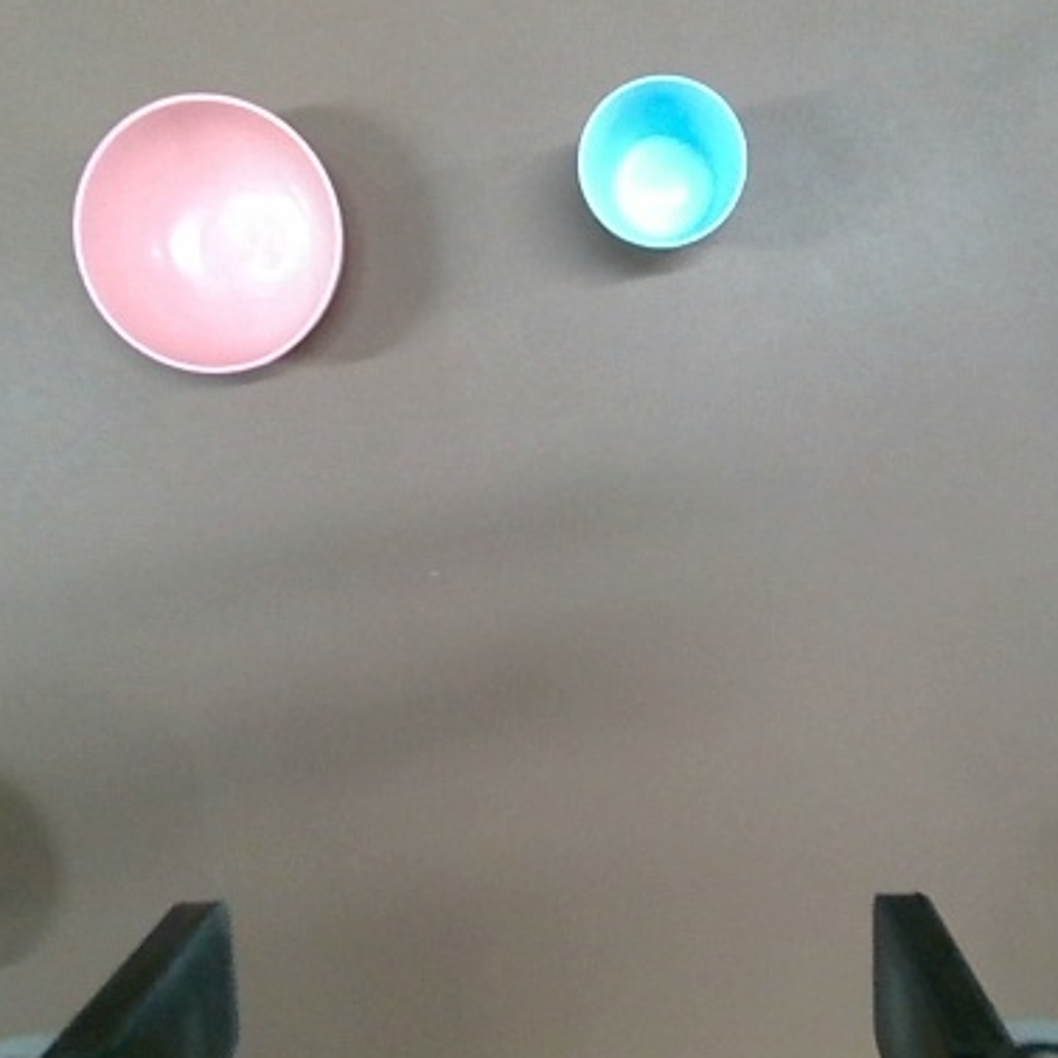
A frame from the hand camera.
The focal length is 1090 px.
- estimated width of the blue bowl at (663,147): 0.082 m
- the blue bowl at (663,147) depth (from camera): 0.563 m
